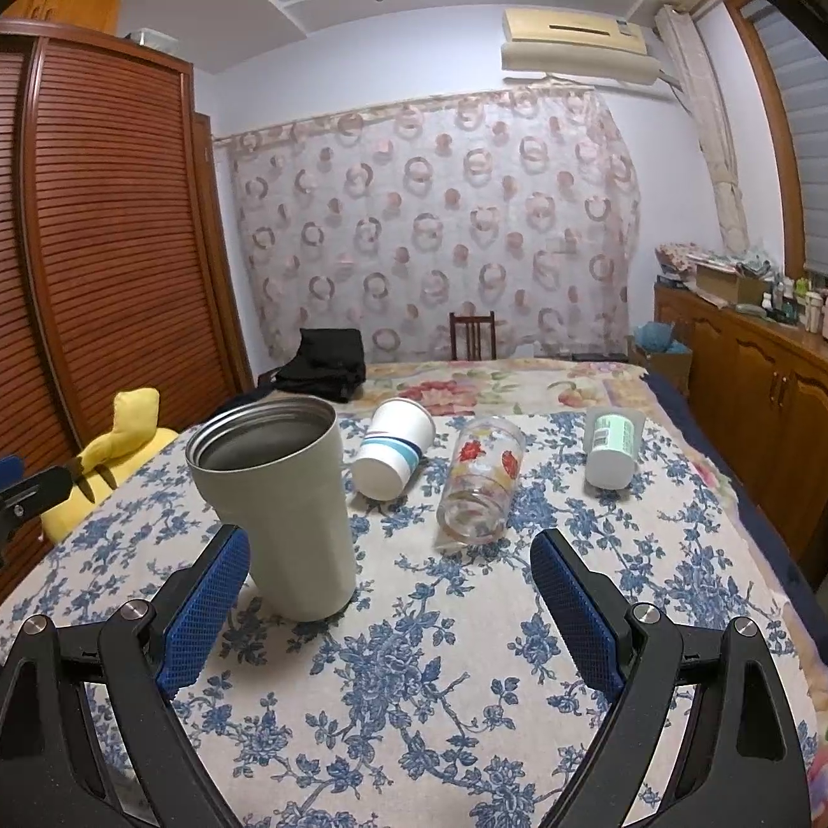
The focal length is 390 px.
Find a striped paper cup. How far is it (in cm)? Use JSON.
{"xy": [393, 456], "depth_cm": 34.0}
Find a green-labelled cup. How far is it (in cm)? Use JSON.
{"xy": [611, 456], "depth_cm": 30.2}
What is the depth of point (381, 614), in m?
0.24
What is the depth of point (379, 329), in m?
2.20
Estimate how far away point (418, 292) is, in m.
2.07
